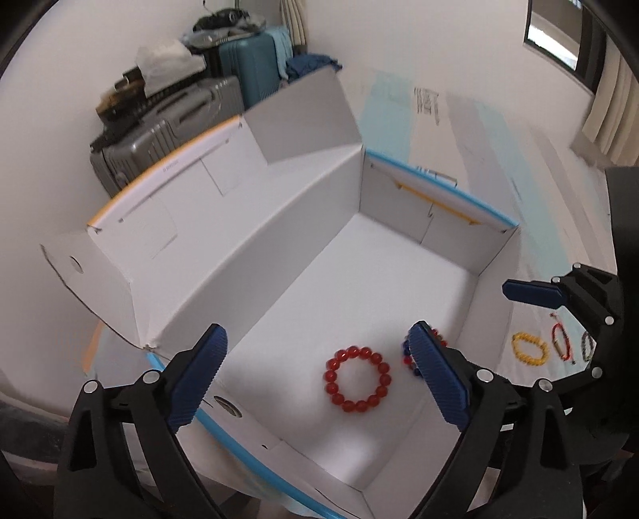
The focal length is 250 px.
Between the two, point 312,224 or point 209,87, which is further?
point 209,87

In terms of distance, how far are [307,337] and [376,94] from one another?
0.854 metres

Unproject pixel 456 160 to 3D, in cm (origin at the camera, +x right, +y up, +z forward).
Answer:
(35.2, 26.0, 51.5)

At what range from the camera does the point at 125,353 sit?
0.250 metres

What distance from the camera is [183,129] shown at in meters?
0.453

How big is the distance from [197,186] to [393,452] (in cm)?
46.9

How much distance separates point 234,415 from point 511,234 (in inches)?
14.36

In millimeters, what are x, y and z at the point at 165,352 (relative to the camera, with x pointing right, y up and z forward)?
(-130, -77, 171)

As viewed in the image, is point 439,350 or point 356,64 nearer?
point 439,350

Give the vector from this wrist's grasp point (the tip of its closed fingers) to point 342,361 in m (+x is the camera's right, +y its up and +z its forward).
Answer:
(0.027, -0.073, 0.123)

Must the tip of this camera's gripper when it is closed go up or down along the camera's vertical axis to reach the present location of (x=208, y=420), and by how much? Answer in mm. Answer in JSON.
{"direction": "down", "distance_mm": 71}

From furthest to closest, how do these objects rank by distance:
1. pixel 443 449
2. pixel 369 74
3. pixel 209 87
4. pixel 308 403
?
pixel 369 74, pixel 209 87, pixel 308 403, pixel 443 449

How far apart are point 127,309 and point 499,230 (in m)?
0.425

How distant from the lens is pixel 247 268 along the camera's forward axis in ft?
0.740

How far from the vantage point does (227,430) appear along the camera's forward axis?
132 mm

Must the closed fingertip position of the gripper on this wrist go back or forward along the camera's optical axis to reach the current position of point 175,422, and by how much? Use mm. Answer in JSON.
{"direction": "back", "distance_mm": 73}

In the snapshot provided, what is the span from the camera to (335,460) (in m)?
0.194

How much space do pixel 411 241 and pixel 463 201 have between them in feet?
0.376

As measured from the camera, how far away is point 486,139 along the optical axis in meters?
0.606

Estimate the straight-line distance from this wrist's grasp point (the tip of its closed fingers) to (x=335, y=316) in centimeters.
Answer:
16.5

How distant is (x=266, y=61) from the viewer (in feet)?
2.038

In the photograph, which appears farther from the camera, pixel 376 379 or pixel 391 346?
pixel 391 346

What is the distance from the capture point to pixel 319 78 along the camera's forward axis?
0.837ft

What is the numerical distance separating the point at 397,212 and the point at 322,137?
155 mm

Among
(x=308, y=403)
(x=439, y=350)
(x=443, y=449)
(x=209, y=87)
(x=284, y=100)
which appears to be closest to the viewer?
(x=439, y=350)

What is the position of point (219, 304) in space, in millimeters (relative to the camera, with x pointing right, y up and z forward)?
(-91, -38, 212)

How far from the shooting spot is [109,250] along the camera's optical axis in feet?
0.899
